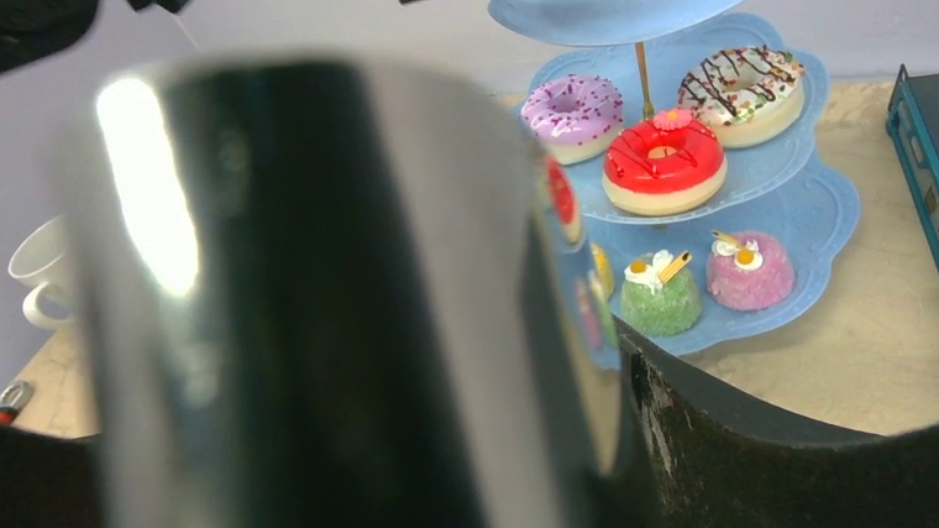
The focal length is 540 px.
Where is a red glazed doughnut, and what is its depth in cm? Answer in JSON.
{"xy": [664, 160], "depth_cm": 29.2}
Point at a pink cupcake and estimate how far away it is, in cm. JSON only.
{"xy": [749, 272], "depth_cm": 34.4}
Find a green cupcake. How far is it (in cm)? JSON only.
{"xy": [662, 293], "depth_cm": 35.5}
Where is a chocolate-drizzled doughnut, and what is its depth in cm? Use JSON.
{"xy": [743, 82], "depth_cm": 31.5}
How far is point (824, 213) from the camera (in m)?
0.382
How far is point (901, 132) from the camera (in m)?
0.401
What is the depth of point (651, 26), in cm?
24.6
